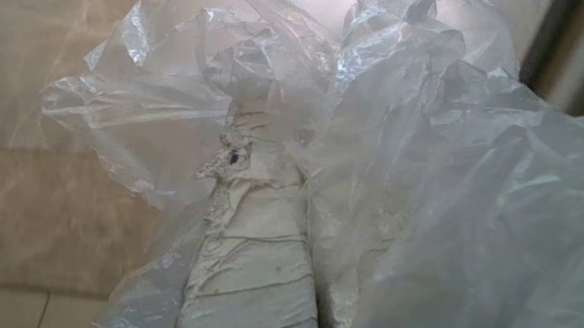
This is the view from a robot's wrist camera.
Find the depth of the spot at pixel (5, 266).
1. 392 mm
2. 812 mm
2.
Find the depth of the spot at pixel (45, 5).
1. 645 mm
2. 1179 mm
2.
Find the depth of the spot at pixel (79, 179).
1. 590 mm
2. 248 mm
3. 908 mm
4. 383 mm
3.
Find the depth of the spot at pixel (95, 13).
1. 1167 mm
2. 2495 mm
1.
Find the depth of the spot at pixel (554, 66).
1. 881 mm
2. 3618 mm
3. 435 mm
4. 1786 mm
3.
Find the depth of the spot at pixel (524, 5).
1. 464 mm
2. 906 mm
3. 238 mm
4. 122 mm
1.
